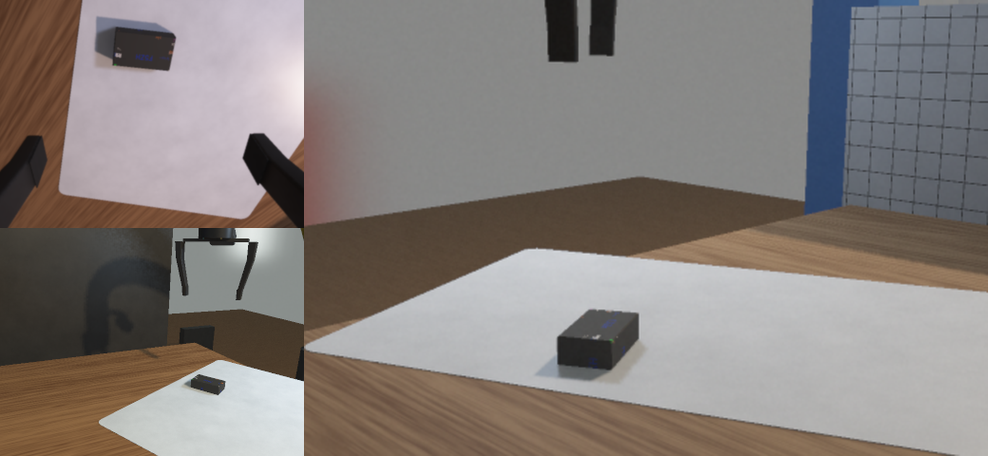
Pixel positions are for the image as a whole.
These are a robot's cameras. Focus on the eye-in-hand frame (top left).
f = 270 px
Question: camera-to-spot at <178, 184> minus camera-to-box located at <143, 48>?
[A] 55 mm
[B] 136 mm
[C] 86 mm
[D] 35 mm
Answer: [B] 136 mm

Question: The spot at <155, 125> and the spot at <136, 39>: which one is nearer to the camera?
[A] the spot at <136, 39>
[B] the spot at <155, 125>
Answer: [A] the spot at <136, 39>

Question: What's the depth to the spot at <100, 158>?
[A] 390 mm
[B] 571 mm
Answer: [A] 390 mm

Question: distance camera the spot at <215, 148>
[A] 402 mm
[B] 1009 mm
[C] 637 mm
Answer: [A] 402 mm

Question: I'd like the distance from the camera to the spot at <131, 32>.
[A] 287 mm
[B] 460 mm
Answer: [A] 287 mm

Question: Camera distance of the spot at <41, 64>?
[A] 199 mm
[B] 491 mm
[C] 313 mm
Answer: [C] 313 mm

